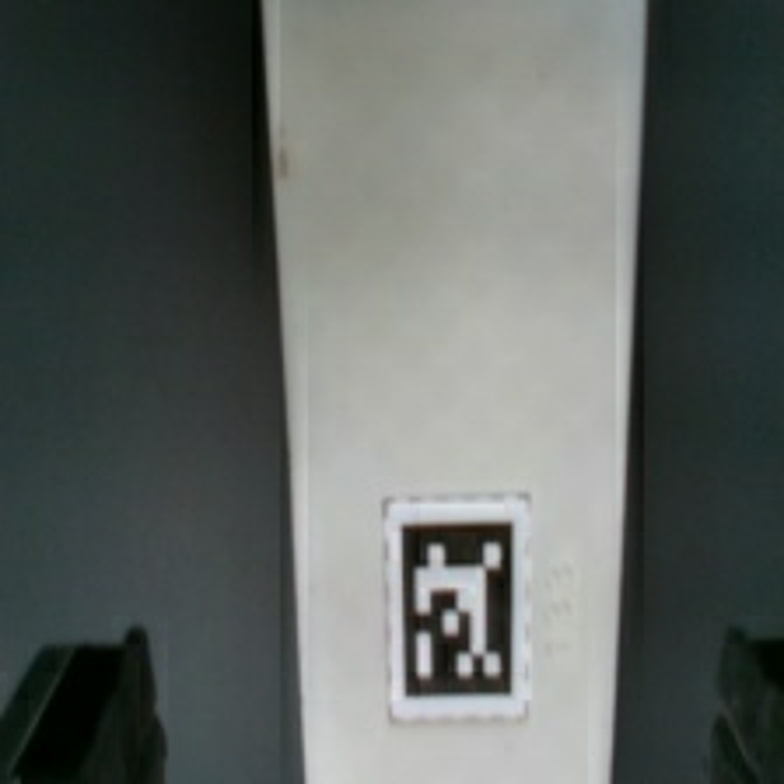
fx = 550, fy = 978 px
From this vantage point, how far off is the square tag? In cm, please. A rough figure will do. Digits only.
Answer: 10
